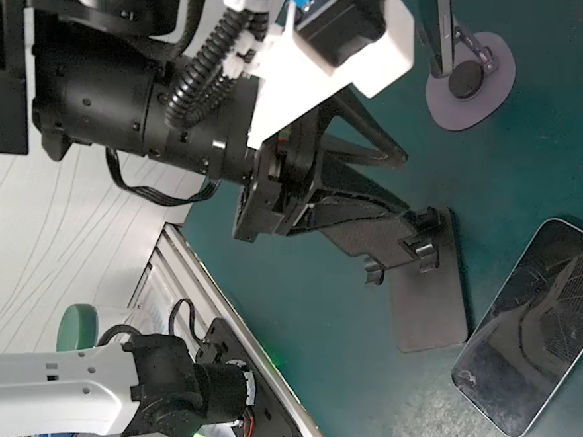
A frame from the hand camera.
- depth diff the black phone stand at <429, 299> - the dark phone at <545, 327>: 8.0 cm
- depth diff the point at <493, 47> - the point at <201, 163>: 14.1 cm
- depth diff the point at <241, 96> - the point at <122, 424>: -15.6 cm
